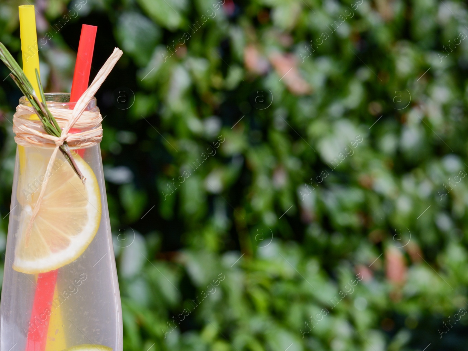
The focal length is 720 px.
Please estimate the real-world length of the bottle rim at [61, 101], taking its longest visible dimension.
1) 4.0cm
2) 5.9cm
1

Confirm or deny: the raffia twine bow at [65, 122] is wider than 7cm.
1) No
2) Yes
1

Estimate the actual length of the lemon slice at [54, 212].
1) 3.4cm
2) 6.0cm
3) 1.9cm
2

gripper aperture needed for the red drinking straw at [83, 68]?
0.7cm

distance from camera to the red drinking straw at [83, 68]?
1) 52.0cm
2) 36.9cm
2

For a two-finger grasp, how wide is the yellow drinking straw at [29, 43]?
0.7cm

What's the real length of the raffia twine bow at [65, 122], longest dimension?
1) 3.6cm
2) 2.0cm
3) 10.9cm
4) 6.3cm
3

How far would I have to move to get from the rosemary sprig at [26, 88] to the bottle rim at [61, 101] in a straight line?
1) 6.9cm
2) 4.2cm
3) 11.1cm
2

